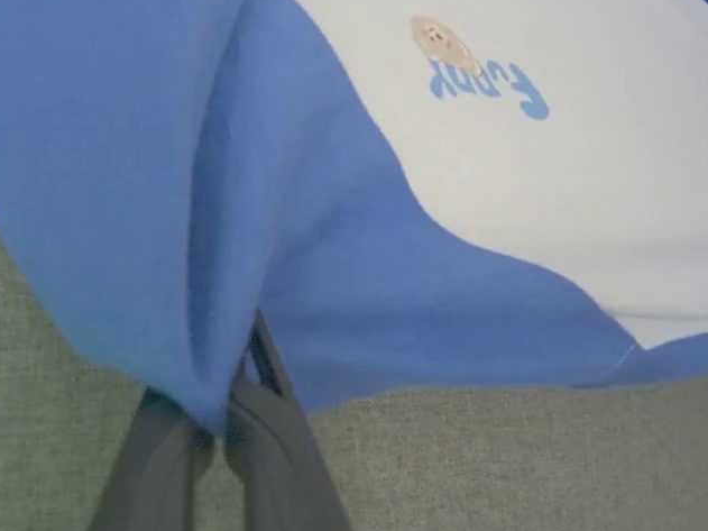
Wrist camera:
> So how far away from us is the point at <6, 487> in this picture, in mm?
103
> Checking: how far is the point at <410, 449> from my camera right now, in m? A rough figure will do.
0.17
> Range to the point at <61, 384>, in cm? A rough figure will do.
11
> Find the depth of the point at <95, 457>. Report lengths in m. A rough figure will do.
0.11
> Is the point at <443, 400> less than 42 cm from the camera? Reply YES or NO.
YES
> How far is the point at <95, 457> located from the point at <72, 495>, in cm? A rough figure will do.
1
